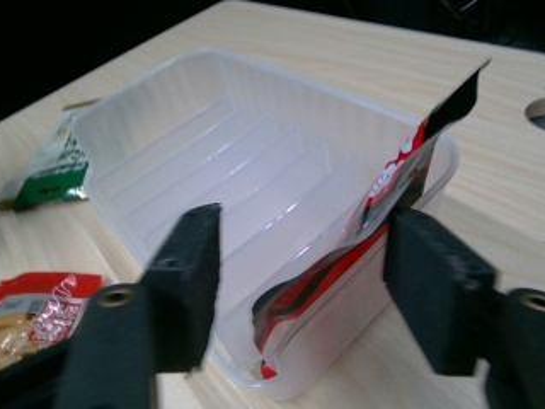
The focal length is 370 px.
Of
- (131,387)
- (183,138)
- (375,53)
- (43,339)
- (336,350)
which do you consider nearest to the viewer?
(131,387)

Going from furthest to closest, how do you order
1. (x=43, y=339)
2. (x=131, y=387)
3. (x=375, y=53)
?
(x=375, y=53) → (x=43, y=339) → (x=131, y=387)

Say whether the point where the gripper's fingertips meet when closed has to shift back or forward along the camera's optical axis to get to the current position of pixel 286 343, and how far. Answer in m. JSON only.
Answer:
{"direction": "forward", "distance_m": 0.025}

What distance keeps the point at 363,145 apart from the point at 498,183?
11.8 centimetres

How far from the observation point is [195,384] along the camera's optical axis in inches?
8.36

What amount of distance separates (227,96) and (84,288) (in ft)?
0.60

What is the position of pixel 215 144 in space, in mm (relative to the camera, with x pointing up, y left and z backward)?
(46, 43, -281)

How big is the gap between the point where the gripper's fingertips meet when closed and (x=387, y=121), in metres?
0.11

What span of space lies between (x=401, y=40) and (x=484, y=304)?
1.435ft

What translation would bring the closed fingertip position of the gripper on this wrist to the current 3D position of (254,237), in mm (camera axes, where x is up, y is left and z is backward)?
(-17, 20, -152)

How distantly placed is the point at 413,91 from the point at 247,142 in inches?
7.47

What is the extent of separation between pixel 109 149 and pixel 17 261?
0.425ft

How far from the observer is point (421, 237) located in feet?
0.27

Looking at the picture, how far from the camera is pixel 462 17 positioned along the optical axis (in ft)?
4.70

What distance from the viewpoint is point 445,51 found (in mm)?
397

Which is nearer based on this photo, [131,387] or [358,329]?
[131,387]

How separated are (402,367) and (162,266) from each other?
0.17m

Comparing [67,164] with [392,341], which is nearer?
[392,341]

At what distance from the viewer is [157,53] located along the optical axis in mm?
554

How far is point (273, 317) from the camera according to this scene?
0.13m

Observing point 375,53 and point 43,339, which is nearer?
point 43,339

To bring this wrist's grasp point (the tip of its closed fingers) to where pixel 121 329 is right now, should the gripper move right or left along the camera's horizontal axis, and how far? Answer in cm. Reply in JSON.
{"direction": "left", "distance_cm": 3.1}

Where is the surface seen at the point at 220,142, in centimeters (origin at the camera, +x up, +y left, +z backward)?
(4.8, 4.0, -28.3)

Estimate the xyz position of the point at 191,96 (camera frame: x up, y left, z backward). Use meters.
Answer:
(0.093, 0.069, -0.316)

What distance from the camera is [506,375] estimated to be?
62 mm

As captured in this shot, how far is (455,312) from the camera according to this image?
70mm

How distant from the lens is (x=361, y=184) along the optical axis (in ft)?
0.78
